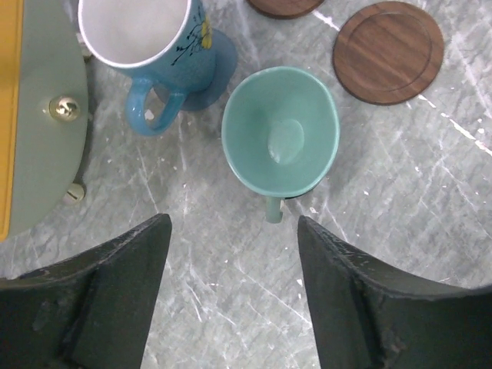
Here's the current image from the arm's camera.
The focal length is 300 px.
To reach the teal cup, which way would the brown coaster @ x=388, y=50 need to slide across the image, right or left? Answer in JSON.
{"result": "left"}
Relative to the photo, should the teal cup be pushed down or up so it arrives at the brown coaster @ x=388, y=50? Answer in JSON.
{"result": "up"}
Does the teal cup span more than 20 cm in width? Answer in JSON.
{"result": false}
